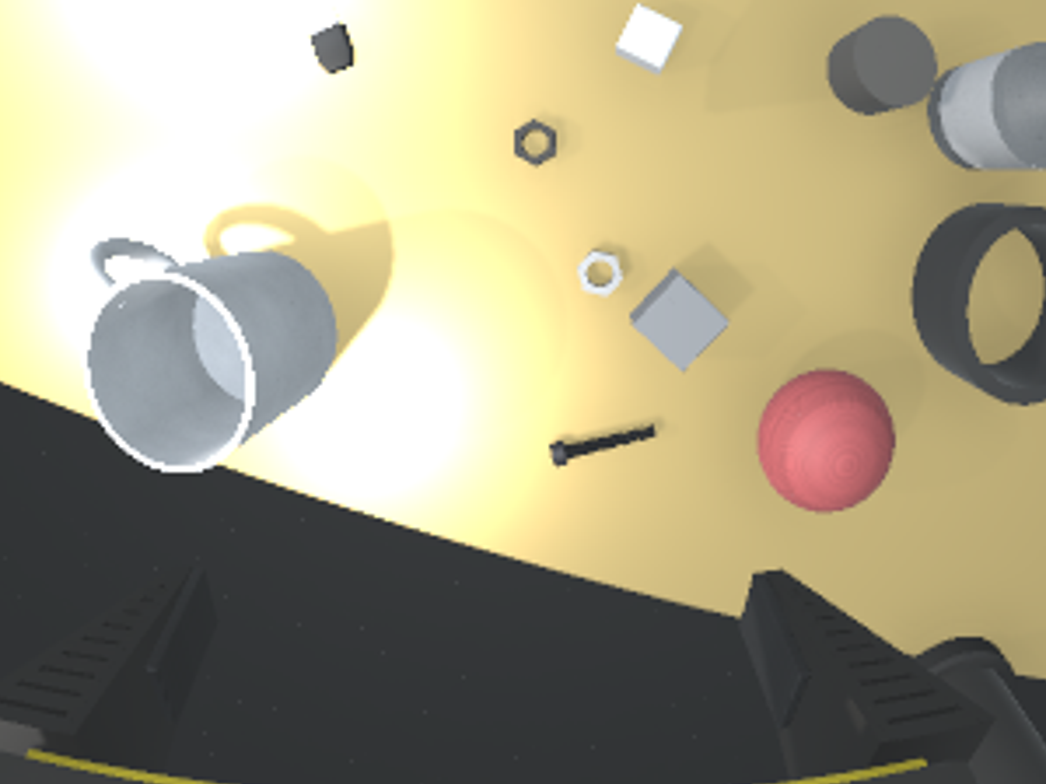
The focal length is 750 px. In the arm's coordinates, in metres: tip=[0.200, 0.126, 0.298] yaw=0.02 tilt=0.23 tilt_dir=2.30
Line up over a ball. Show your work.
Ball: pixel (827, 439)
Going straight down, the gripper lands at: (553, 350)
Gap right in the picture ≈ 0.123 m
Gap up in the picture ≈ -0.018 m
Picture right, in the arm's axes = (cos(yaw), sin(yaw)) = (cos(0.02), sin(0.02)) = (1.000, 0.020)
Picture up, in the arm's axes = (-sin(yaw), cos(yaw)) = (-0.020, 1.000)
Move = gap right × picture right + gap up × picture up = 0.123 × (1.000, 0.020) + (-0.018) × (-0.020, 1.000) = (0.123, -0.016) m
Target = tip + move = (0.200, 0.126) + (0.123, -0.016) = (0.323, 0.110) m
Distance to move = √(0.123² + (-0.016)²) = 0.124 m
Lined up before the move (within 0.02 m)? 0.124 ≥ 0.02, so no
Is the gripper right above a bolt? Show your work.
Bolt: pixel (596, 446)
Going straight down, the gripper lands at: (553, 350)
Gap right in the picture ≈ 0.023 m
Gap up in the picture ≈ -0.044 m
Picture right, in the arm's axes = (cos(yaw), sin(yaw)) = (cos(0.02), sin(0.02)) = (1.000, 0.020)
Picture up, in the arm's axes = (-sin(yaw), cos(yaw)) = (-0.020, 1.000)
Move = gap right × picture right + gap up × picture up = 0.023 × (1.000, 0.020) + (-0.044) × (-0.020, 1.000) = (0.024, -0.044) m
Target = tip + move = (0.200, 0.126) + (0.024, -0.044) = (0.224, 0.082) m
Distance to move = √(0.024² + (-0.044)²) = 0.050 m
Lined up (within 0.02 m)? 0.050 ≥ 0.02, so no
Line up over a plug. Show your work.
Plug: pixel (330, 43)
Going straight down, the gripper lands at: (553, 350)
Gap right in the picture ≈ -0.110 m
Gap up in the picture ≈ 0.153 m
Picture right, in the arm's axes = (cos(yaw), sin(yaw)) = (cos(0.02), sin(0.02)) = (1.000, 0.020)
Picture up, in the arm's axes = (-sin(yaw), cos(yaw)) = (-0.020, 1.000)
Move = gap right × picture right + gap up × picture up = -0.110 × (1.000, 0.020) + 0.153 × (-0.020, 1.000) = (-0.113, 0.151) m
Target = tip + move = (0.200, 0.126) + (-0.113, 0.151) = (0.087, 0.277) m
Distance to move = √((-0.113)² + 0.151²) = 0.189 m
Lined up before the move (within 0.02 m)? 0.189 ≥ 0.02, so no
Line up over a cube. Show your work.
Cube: pixel (676, 320)
Going straight down, the gripper lands at: (553, 350)
Gap right in the picture ≈ 0.056 m
Gap up in the picture ≈ 0.023 m
Picture right, in the arm's axes = (cos(yaw), sin(yaw)) = (cos(0.02), sin(0.02)) = (1.000, 0.020)
Picture up, in the arm's axes = (-sin(yaw), cos(yaw)) = (-0.020, 1.000)
Move = gap right × picture right + gap up × picture up = 0.056 × (1.000, 0.020) + 0.023 × (-0.020, 1.000) = (0.056, 0.024) m
Target = tip + move = (0.200, 0.126) + (0.056, 0.024) = (0.256, 0.150) m
Distance to move = √(0.056² + 0.024²) = 0.061 m
Lined up before the move (within 0.02 m)? 0.061 ≥ 0.02, so no
